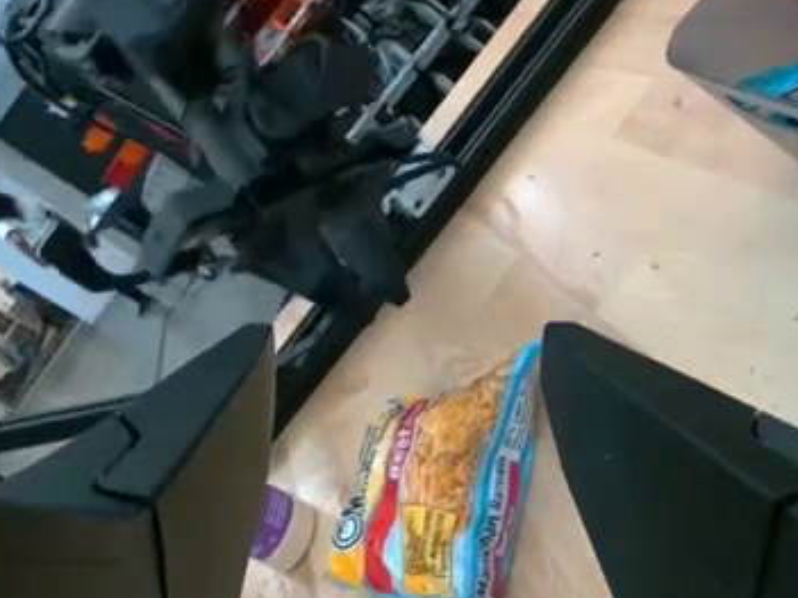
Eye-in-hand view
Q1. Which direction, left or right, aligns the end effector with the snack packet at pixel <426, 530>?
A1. right

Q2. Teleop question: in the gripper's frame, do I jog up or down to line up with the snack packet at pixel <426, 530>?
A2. down

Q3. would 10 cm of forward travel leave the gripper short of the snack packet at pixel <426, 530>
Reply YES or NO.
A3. YES

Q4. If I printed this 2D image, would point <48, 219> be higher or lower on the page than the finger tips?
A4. higher

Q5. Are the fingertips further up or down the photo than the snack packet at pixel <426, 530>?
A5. up

